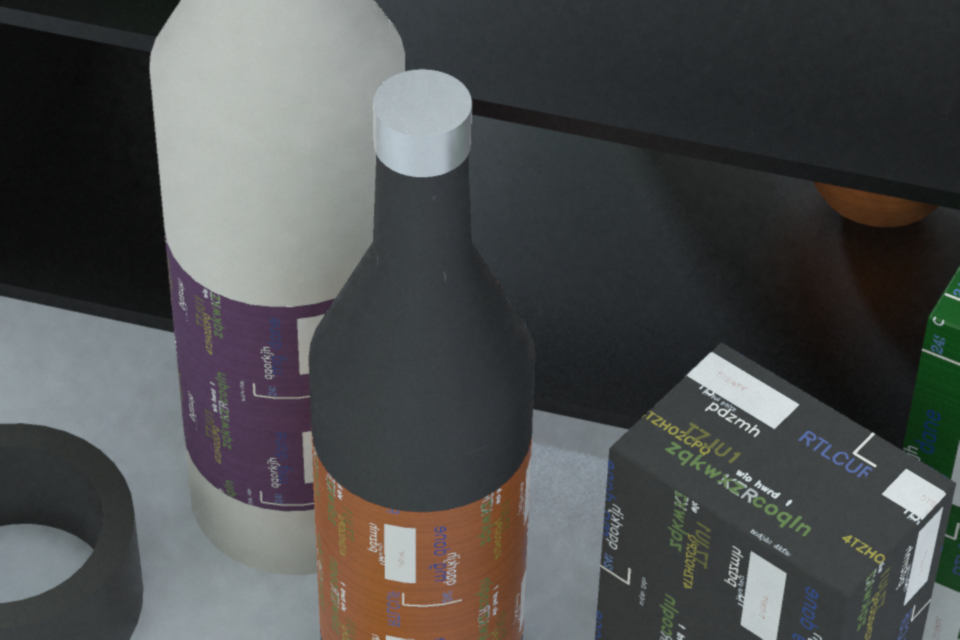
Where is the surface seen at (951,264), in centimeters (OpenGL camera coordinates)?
(20.5, 2.4, -122.2)

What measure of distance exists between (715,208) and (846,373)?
0.357 ft

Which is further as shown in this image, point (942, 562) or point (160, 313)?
point (160, 313)

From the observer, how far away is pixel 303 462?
3.481 feet

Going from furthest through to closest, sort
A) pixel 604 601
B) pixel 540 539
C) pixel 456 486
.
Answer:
pixel 540 539, pixel 604 601, pixel 456 486

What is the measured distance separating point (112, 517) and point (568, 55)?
0.247 meters

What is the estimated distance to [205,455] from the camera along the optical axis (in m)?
1.080

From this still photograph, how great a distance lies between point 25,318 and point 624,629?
1.097 feet

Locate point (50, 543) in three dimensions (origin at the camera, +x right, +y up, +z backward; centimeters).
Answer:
(-17.1, -8.9, -112.0)

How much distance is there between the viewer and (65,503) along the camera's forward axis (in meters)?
1.110

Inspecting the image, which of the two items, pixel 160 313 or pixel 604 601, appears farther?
pixel 160 313

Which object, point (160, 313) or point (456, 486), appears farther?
point (160, 313)

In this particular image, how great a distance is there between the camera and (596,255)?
1222 millimetres

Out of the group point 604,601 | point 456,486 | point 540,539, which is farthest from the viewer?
point 540,539

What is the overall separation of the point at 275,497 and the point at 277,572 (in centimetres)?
4.7

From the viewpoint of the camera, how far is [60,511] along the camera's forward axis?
1.116m

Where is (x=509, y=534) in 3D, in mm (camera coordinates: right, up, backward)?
(10, -74, -975)

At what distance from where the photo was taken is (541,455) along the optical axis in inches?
45.48

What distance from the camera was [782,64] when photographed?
1.069 metres

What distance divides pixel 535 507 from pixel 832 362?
0.477 feet

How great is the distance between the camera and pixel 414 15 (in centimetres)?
108.5

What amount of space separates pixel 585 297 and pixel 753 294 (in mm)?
72

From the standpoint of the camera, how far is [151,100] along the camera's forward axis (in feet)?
4.215
